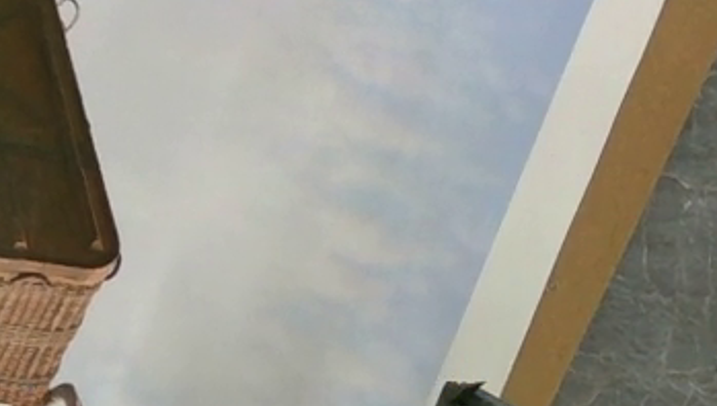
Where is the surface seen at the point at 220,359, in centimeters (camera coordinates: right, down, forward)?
(-3.6, 4.0, 22.5)

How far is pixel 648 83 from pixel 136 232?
140 millimetres

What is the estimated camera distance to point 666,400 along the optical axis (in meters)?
0.251

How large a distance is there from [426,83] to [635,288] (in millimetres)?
78

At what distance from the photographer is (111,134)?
0.729 ft

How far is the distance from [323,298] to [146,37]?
0.081 metres

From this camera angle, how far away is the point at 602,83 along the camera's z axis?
0.829 ft

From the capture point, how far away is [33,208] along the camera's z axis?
8.50 inches

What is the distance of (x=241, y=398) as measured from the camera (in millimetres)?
225

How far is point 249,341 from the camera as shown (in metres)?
0.227

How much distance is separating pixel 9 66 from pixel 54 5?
0.063 feet

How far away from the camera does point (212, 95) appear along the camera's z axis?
22.9 centimetres

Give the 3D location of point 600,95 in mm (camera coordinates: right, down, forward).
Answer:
(61, -27, 252)

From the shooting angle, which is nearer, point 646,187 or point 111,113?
point 111,113

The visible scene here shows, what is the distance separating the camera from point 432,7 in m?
0.244

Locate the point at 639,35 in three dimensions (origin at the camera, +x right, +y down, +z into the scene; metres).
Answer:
(0.071, -0.043, 0.256)

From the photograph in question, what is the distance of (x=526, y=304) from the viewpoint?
0.801ft

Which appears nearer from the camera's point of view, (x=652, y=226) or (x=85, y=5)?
(x=85, y=5)

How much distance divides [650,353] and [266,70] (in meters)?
0.127

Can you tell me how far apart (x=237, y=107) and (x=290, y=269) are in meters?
0.044
